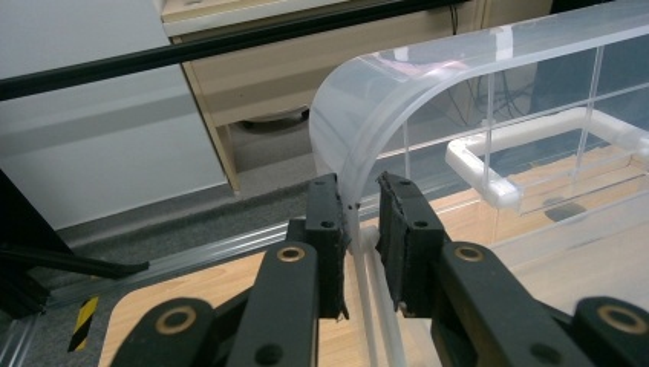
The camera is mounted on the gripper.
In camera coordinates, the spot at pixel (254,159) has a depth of 167 cm.
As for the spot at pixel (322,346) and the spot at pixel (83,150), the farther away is the spot at pixel (83,150).
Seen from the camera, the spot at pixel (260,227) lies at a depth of 131 cm.
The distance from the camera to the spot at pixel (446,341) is 7 cm.
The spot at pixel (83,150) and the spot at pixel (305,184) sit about 83 cm from each other.
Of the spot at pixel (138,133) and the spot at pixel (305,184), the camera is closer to the spot at pixel (138,133).
